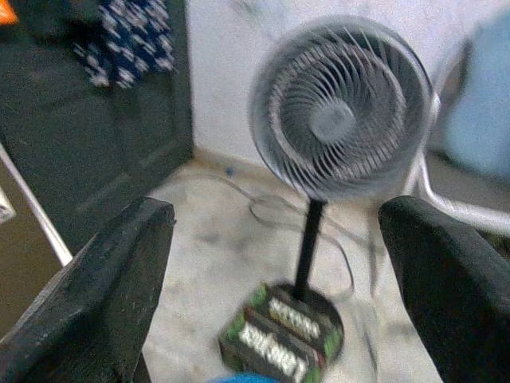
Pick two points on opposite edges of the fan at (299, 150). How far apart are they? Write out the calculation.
Actual size ~ 22.2 cm
Opposite edges: (251, 129), (388, 189)
Size in the image = sqrt((388 - 251)**2 + (189 - 129)**2) = 150 px
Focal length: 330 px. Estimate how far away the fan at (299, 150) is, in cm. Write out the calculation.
Distance = focal length * actual size / size in the image = 330 * 22.2 / 150 = 48.8 cm
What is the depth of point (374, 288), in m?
0.995
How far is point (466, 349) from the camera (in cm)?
6.4
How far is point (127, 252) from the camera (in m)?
0.068
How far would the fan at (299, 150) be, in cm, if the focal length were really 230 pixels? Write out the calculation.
Distance = focal length * actual size / size in the image = 230 * 22.2 / 150 = 34.0 cm
